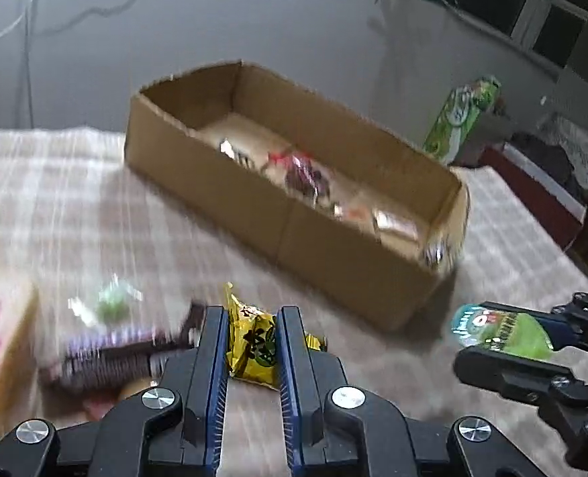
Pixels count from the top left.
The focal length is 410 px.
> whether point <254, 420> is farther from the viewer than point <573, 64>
No
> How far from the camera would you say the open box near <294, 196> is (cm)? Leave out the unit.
24.8
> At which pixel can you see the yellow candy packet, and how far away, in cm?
<251, 336>, 12.6 cm
